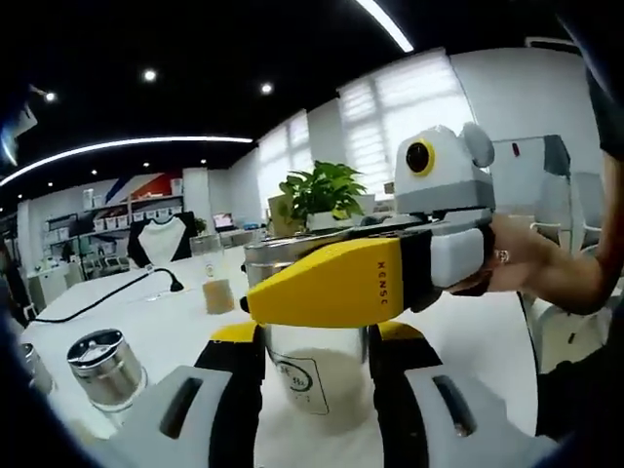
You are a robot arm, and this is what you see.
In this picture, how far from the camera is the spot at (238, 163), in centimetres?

484 cm

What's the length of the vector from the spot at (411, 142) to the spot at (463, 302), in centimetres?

21 cm

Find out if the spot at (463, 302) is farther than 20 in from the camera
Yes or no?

no

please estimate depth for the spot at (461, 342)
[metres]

0.14 m

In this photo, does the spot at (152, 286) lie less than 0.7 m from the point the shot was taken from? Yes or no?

yes

